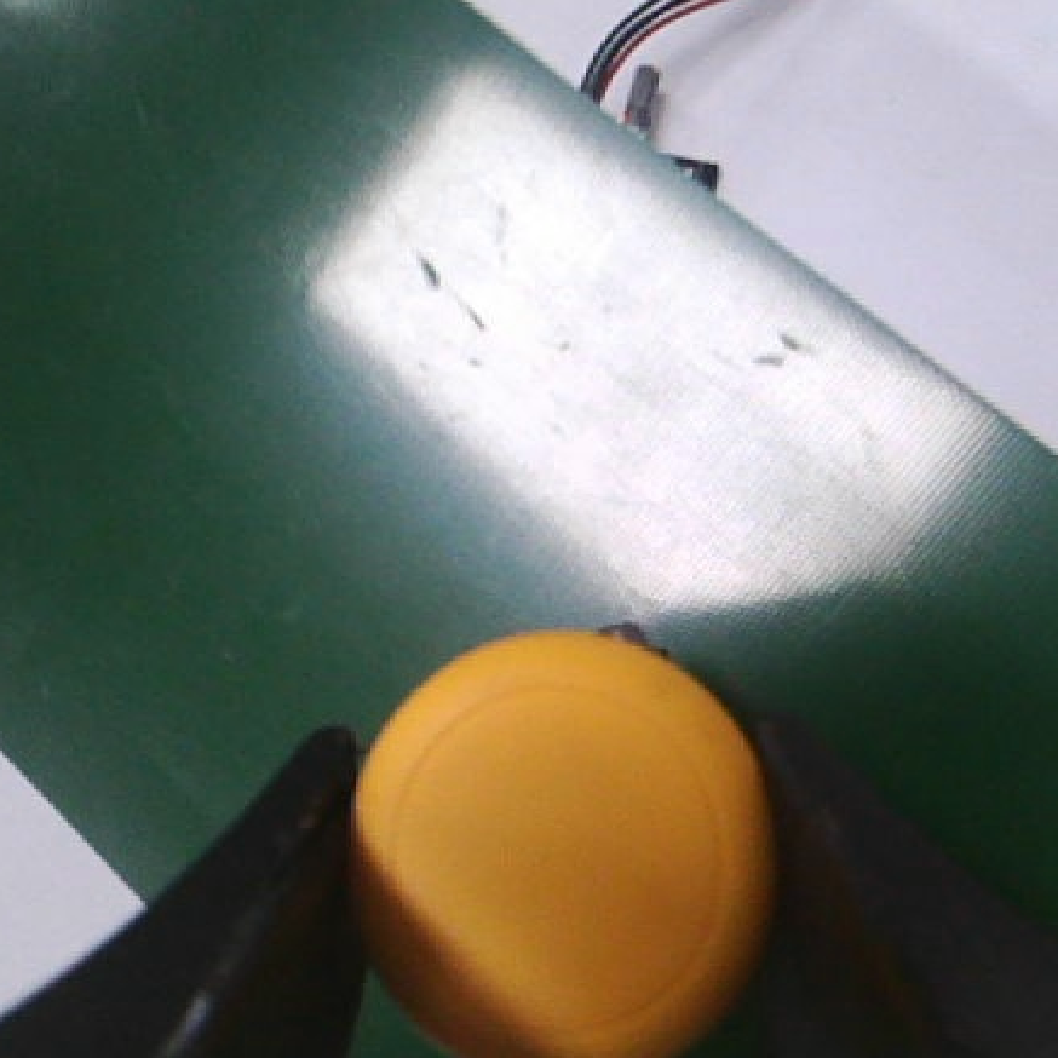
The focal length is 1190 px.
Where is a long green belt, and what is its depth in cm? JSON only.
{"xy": [255, 354], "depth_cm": 20.4}
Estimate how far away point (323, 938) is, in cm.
9.2
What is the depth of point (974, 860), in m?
0.175
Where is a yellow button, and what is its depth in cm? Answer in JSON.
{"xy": [567, 846], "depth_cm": 9.7}
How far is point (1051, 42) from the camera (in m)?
0.257
